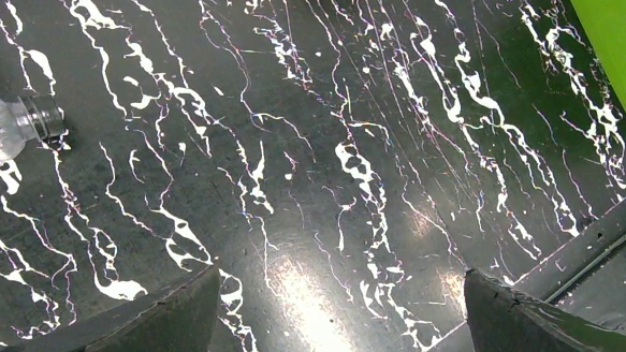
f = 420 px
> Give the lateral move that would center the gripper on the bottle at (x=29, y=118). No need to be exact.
Roughly 22 centimetres to the left for the bottle at (x=29, y=118).
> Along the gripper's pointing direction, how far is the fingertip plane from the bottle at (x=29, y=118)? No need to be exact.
16 centimetres in the pointing direction.
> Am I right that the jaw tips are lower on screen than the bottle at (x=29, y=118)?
Yes.
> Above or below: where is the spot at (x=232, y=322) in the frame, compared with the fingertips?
In the frame, the spot at (x=232, y=322) is below the fingertips.
